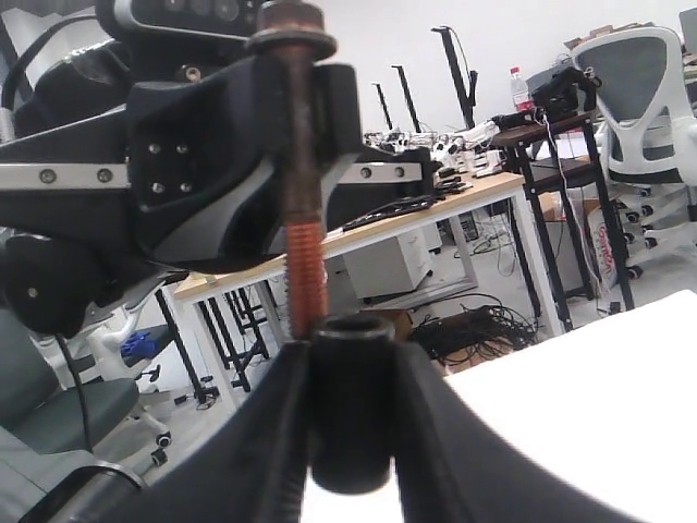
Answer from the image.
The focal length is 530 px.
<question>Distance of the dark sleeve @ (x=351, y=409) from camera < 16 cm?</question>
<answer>yep</answer>
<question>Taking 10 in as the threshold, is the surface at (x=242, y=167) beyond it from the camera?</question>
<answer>nope</answer>
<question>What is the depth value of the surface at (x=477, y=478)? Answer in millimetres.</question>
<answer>That's 69 mm.</answer>
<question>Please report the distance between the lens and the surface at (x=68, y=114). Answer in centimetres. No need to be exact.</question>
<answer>Looks like 25 cm.</answer>
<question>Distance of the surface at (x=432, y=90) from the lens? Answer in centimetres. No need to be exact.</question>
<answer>435 cm.</answer>
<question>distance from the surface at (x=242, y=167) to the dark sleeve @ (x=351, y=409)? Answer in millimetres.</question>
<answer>Somewhere around 63 mm.</answer>
